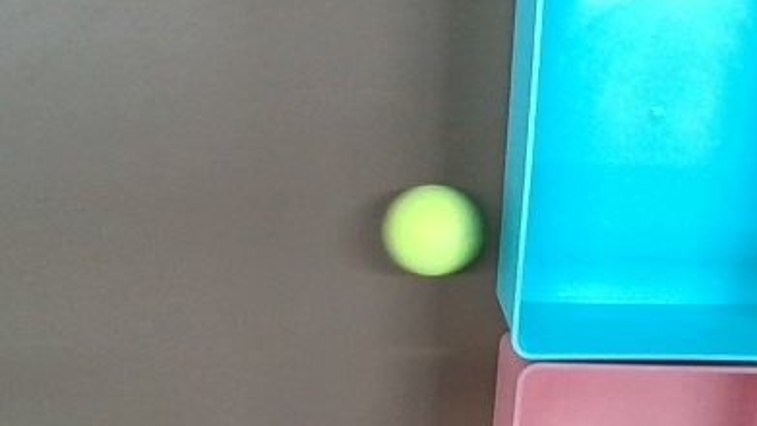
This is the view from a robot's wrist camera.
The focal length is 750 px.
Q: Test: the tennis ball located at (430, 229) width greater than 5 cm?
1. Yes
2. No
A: 1. Yes
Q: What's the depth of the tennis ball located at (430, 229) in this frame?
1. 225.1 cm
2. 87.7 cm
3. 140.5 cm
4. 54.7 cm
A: 4. 54.7 cm
